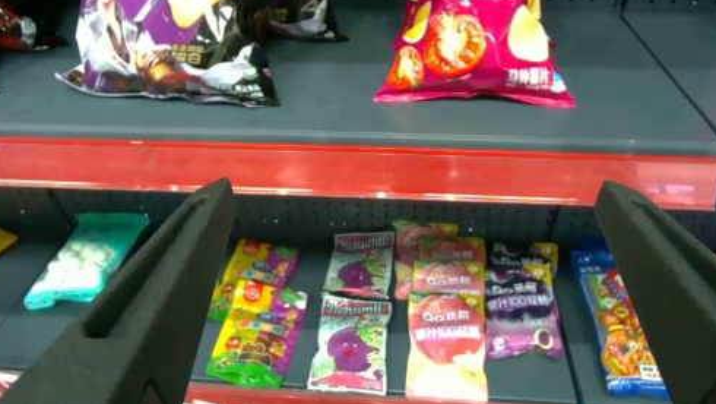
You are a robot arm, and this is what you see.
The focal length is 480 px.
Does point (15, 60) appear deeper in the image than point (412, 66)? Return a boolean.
True
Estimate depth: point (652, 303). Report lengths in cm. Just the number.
9.9
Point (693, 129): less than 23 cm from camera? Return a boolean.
False
